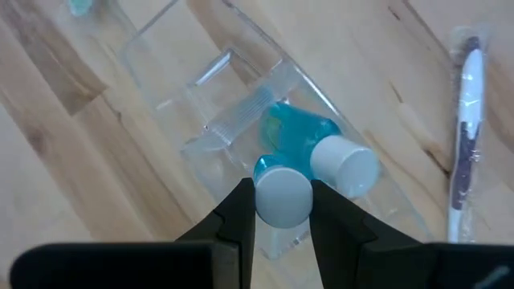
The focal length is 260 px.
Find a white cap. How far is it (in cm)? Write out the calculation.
Position in the image: (345, 164)
Edge pixels: (315, 145), (374, 183)
Apparent span = √((374 - 315)² + (183 - 145)²) = 70 px
Real span ≈ 3.0 cm
Depth = focal length · real span / apparent span = 260 · 3.0 / 70 = 11.1 cm
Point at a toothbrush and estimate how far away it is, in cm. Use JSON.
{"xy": [471, 76], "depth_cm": 17.9}
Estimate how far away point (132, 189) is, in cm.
21.0
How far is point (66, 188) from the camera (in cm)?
21.5
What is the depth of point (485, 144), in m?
0.185
